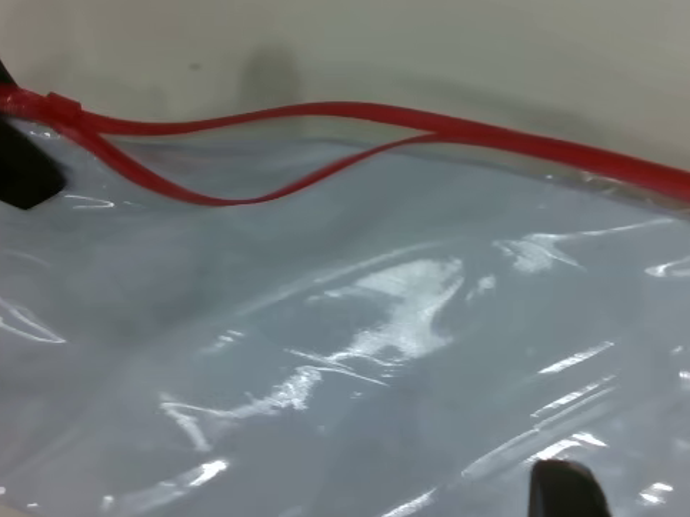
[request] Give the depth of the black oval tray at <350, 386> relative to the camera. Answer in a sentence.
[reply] This photo doesn't show any black oval tray.
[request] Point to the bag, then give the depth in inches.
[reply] <370, 363>, 15 in
